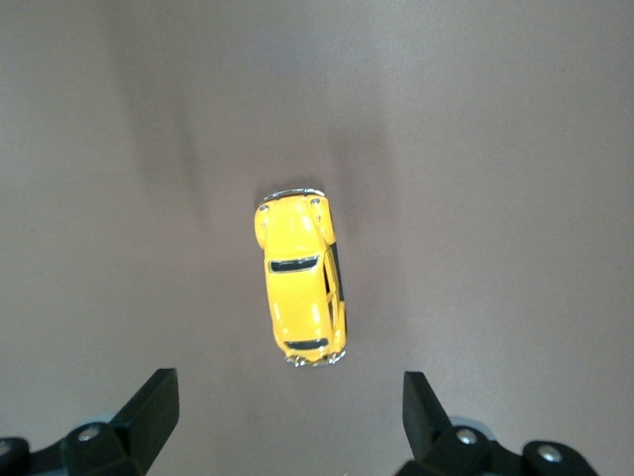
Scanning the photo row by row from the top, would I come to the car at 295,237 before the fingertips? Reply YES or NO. YES
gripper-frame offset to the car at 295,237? 0.1in left, then 2.1in up, then 2.3in forward
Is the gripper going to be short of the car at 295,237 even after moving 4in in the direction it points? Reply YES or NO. NO
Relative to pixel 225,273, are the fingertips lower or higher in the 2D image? lower
